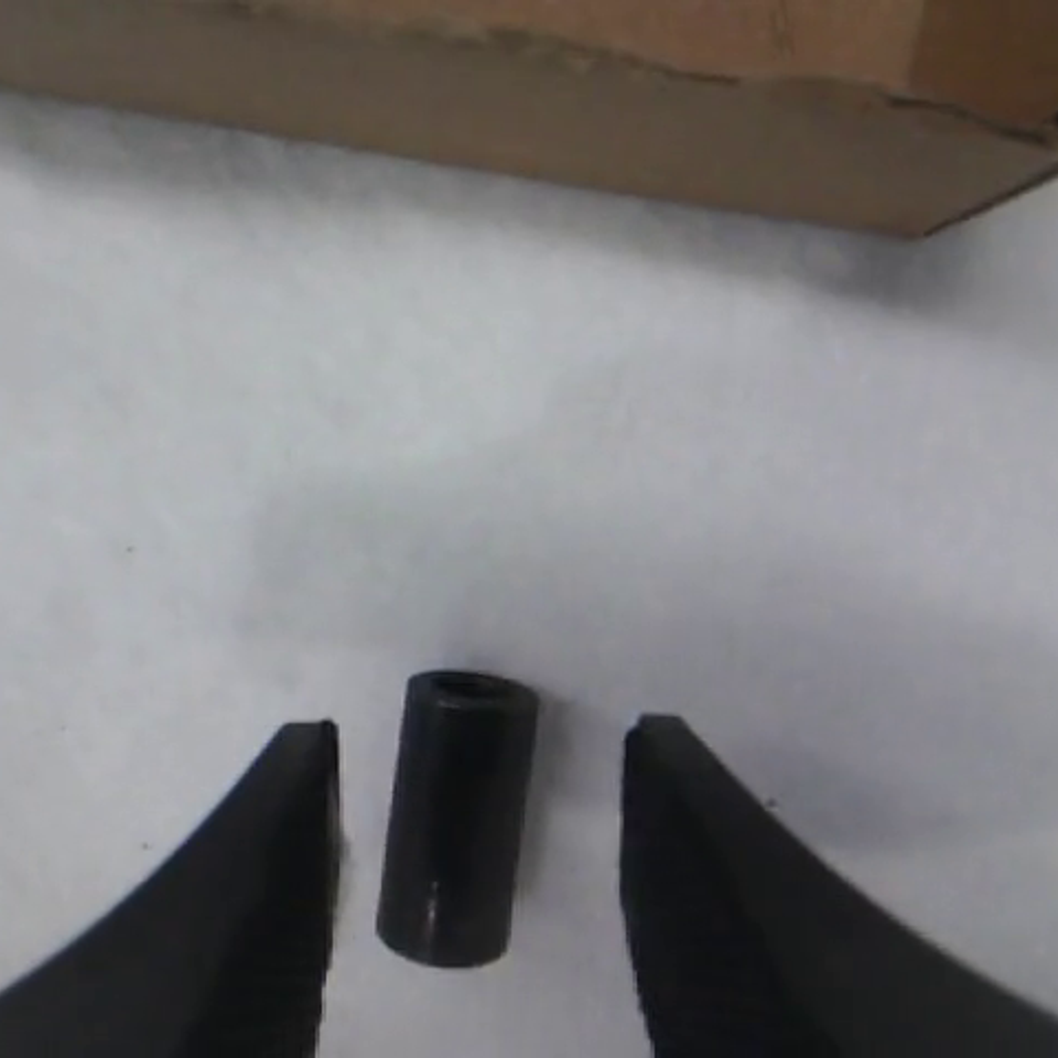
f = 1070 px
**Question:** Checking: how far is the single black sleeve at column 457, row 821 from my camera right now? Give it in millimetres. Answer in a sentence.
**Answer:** Measured from the camera, the single black sleeve at column 457, row 821 is 141 mm away.

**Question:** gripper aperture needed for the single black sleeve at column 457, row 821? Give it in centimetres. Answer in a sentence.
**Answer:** The real-world width of the single black sleeve at column 457, row 821 is close to 1.8 cm.

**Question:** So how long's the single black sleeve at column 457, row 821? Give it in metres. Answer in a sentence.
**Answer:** The estimated length of the single black sleeve at column 457, row 821 is 0.038 m.

